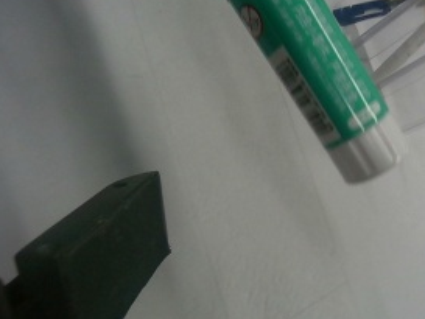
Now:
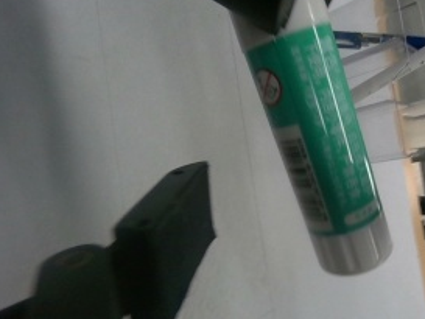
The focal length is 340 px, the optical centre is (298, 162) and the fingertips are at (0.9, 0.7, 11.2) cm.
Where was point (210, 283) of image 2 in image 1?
[280, 258]
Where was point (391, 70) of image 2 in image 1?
out of view
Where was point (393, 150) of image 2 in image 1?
out of view
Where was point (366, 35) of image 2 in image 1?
out of view
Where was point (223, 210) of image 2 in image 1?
[281, 191]
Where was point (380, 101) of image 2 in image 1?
[419, 58]
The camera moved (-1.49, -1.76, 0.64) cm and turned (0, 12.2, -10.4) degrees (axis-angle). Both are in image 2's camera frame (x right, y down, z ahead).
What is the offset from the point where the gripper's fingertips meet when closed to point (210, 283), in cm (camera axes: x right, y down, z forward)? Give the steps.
Same point in image 1: (280, 258)
Lens distortion: small
Corrected for the turn = (280, 258) rotated by (0, -12.2, 10.4) degrees = (188, 250)
Shift in y = 250 − 283 = -33 px
Pixels from centre = 250 − 162 = 88 px
Depth = (focal length × move down − pixels from centre × move ahead) / shift = (340 × (-1.76) − 88 × 0.64) / (-33) = (-598.4 − 56.32) / (-33) = -654.72 / (-33) = 19.8 cm
Right of the camera = (x − centre x) × depth / focal length = (210 − 298) × 19.8 / 340 = -5.1 cm
Down from the camera = (y − centre y) × depth / focal length = (283 − 162) × 19.8 / 340 = 7.0 cm
From the fingertips = (right, down, depth) − fingertips = (-5.1, 7.0, 19.8) − (0.9, 0.7, 11.2) = (-6.0, 6.3, 8.6) cm
Between the fingers? no
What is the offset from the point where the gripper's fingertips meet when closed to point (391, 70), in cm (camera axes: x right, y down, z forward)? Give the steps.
Same point in image 1: out of view, so can't triangulate
Estimated depth ≈ 24.4 cm
Right of the camera = (x − centre x) × depth / focal length = (391 − 298) × 24.4 / 340 = 6.7 cm
Down from the camera = (y − centre y) × depth / focal length = (70 − 162) × 24.4 / 340 = -6.6 cm
From the fingertips = (right, down, depth) − fingertips = (6.7, -6.6, 24.4) − (0.9, 0.7, 11.2) = (5.8, -7.3, 13.2) cm
Between the fingers? no
